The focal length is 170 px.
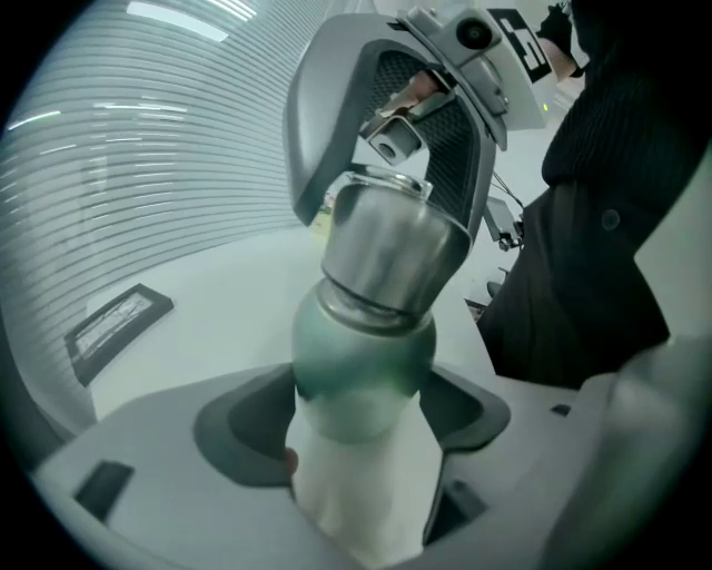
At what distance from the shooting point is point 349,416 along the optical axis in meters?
0.067

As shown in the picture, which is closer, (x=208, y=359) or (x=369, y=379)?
(x=369, y=379)

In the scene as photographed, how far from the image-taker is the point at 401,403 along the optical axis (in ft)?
0.218

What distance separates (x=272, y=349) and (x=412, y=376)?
0.150m

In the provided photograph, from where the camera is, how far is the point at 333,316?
5.3 centimetres

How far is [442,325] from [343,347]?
241mm

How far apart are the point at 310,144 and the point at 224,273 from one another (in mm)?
332

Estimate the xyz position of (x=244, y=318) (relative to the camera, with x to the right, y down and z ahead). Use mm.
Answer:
(-139, 44, 183)

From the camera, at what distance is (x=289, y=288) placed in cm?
26.6

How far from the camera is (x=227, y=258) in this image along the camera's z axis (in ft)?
1.052

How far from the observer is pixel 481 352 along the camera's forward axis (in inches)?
7.88

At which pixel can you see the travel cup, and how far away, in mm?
(363, 355), 52 mm

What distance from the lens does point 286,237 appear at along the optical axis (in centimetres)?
53.0

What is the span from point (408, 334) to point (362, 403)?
0.037m

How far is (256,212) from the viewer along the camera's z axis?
475mm

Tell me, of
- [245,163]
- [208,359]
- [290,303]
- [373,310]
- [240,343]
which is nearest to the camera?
[373,310]

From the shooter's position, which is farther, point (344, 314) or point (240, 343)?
point (240, 343)

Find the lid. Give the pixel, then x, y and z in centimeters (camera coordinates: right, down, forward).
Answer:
(385, 263), at (0.8, -0.6, 4.5)

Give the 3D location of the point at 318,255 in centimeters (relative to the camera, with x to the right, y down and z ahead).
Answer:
(-9.7, -7.3, 42.6)
